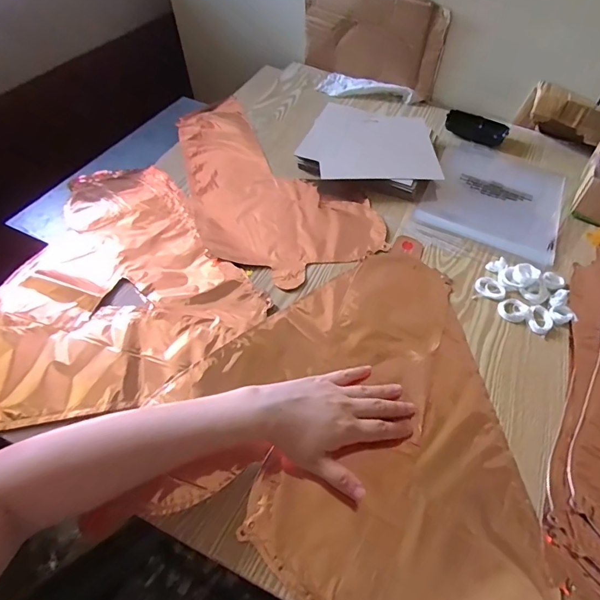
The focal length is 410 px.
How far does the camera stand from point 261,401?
0.382 metres

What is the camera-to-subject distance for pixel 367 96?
2.584ft

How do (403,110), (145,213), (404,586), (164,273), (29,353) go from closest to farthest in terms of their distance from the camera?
1. (404,586)
2. (29,353)
3. (164,273)
4. (145,213)
5. (403,110)

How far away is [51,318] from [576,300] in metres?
0.641

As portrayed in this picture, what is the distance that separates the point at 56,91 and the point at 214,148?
42.9 centimetres

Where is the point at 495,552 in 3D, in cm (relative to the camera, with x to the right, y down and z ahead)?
(17.1, 21.7, 36.4)

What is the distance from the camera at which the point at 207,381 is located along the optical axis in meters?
0.460

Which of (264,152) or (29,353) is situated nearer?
(29,353)

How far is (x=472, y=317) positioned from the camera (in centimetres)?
49.4

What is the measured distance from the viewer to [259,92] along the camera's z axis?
794 mm

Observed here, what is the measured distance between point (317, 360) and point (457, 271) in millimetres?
228

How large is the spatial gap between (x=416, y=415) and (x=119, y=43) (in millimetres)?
1065

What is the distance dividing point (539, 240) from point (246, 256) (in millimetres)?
423

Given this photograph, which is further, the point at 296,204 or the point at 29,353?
the point at 296,204

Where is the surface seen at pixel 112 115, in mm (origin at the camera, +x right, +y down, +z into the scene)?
(-457, -457, 1012)

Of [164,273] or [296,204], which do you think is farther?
[296,204]

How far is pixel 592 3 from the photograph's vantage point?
563 millimetres

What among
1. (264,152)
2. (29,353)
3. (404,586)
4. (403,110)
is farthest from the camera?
(403,110)

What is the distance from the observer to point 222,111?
0.765 m

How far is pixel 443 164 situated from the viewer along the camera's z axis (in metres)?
0.657

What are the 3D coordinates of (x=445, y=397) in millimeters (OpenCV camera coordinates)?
(157, 104, 440)

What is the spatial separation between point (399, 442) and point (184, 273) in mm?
325

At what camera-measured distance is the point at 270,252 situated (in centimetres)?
55.7
